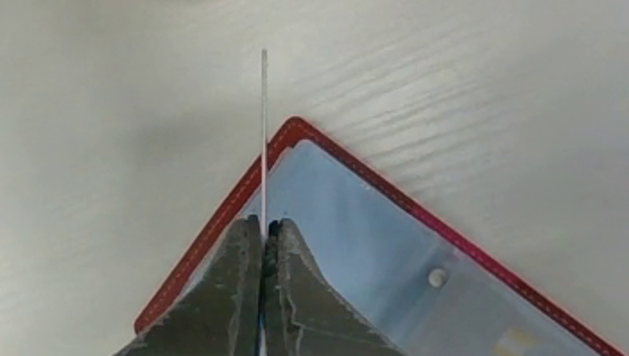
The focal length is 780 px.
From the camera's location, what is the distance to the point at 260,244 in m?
0.127

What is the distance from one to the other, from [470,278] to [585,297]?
0.037 m

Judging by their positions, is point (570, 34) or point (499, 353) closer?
point (499, 353)

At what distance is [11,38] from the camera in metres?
0.344

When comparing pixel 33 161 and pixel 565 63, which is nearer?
pixel 565 63

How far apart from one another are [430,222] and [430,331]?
38 millimetres

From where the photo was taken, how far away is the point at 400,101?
28.5 cm

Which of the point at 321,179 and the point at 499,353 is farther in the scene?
the point at 321,179

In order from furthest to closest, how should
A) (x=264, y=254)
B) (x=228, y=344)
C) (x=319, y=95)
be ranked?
(x=319, y=95) > (x=264, y=254) > (x=228, y=344)

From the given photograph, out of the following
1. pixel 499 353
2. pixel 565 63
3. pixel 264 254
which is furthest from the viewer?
pixel 565 63

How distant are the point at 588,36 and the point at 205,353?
22.5 cm

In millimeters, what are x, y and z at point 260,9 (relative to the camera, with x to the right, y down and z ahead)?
(-22, -68, 309)

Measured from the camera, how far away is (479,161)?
27.3 cm

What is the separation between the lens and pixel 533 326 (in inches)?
9.77

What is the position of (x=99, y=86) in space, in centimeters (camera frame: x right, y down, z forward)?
(-9.2, -3.9, 32.5)

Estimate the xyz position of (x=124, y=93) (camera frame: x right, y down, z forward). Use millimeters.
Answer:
(-80, -35, 321)

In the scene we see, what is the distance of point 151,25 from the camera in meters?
0.323

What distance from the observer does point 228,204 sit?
0.965ft

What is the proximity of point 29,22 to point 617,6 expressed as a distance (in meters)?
0.245

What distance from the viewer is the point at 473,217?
271 mm

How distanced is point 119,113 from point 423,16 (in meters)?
0.130

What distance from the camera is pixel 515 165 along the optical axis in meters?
0.270

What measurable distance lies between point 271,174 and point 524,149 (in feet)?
0.294
